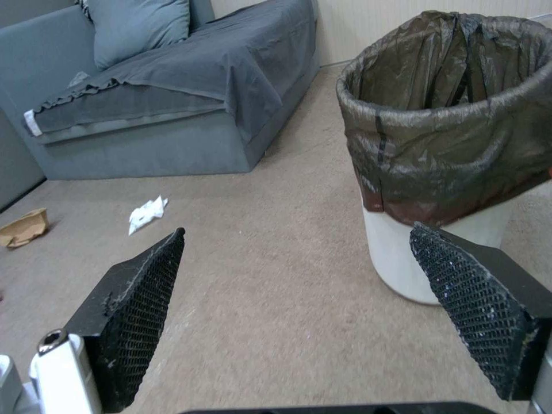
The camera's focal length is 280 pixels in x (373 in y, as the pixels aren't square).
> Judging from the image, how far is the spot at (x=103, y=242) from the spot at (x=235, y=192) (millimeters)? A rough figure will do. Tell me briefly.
Estimated: 442 millimetres.
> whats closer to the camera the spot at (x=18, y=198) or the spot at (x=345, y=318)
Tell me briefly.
I'd say the spot at (x=345, y=318).
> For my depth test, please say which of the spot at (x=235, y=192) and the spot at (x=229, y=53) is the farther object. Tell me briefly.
The spot at (x=235, y=192) is more distant.
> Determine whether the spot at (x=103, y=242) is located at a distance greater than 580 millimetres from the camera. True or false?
True.
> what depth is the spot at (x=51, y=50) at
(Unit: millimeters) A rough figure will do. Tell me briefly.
That's 1440 millimetres.
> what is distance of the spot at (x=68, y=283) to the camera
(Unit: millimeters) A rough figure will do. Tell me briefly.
It's 791 millimetres away.
